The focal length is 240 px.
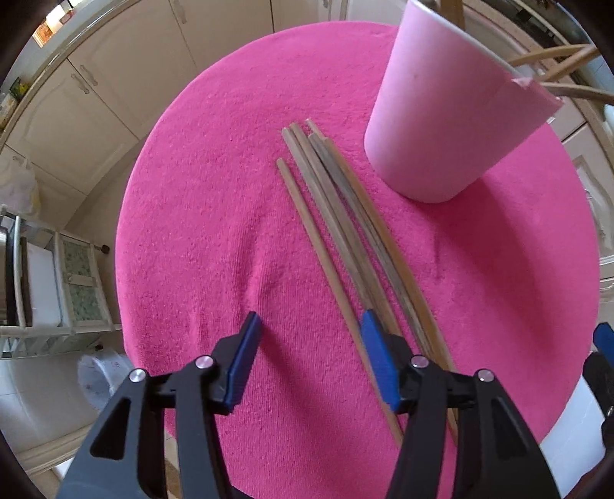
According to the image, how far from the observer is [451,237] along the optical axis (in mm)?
126

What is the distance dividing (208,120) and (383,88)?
122mm

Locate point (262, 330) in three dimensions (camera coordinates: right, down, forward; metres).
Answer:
(-0.024, 0.038, 0.114)

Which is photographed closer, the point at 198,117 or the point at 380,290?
the point at 380,290

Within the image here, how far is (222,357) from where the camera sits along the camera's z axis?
8.1 cm

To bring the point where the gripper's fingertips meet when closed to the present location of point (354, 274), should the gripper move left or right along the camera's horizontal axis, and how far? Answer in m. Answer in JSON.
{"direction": "right", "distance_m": 0.024}

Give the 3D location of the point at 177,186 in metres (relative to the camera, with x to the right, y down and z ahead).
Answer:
(-0.085, -0.045, 0.131)

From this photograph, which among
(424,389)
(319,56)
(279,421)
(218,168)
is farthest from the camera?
(319,56)

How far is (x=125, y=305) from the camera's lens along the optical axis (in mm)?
115

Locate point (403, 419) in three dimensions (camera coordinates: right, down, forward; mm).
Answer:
(56, 96, 105)

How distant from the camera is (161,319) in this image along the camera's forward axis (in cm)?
11.5

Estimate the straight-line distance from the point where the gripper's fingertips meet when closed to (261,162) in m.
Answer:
0.096

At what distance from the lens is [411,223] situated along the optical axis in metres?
0.128

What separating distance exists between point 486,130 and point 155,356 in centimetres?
20.5

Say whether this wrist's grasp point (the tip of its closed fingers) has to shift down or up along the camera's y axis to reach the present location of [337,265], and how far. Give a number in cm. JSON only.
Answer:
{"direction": "up", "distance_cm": 3.0}

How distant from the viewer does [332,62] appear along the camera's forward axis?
0.155m

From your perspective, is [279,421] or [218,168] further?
[218,168]

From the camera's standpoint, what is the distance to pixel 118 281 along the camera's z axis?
0.119m

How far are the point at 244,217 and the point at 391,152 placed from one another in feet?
0.297

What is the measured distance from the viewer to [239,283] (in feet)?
0.395

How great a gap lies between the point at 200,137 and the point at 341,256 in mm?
126

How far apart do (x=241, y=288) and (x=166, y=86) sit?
1099 millimetres

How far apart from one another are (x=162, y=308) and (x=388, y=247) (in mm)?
134

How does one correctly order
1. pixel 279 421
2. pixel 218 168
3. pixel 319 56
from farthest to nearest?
pixel 319 56 > pixel 218 168 > pixel 279 421

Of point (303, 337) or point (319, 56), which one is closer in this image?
point (303, 337)

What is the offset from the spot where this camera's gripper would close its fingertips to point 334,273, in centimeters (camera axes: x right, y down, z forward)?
(1.3, -2.6, -1.0)

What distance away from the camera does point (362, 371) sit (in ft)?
0.367
